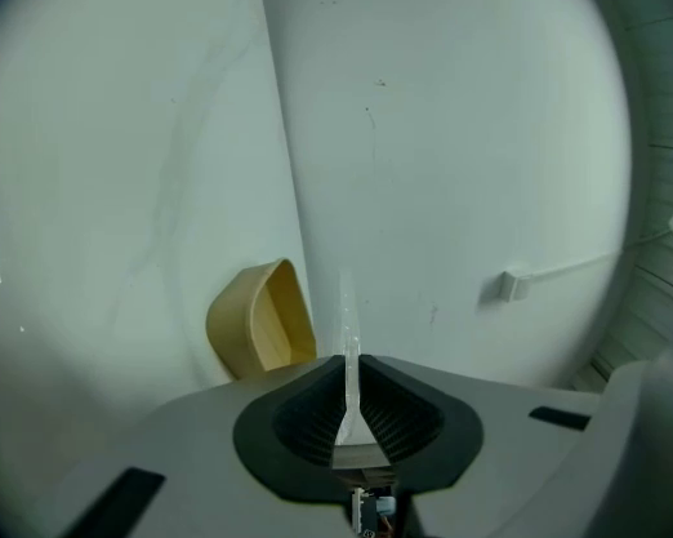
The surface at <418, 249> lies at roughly 42.8cm from the camera.
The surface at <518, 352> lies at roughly 55.6cm from the camera.
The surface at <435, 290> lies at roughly 46.7cm from the camera.
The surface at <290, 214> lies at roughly 36.0cm from the camera.
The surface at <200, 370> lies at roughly 12.5cm from the camera.
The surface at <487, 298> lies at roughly 47.0cm from the camera.
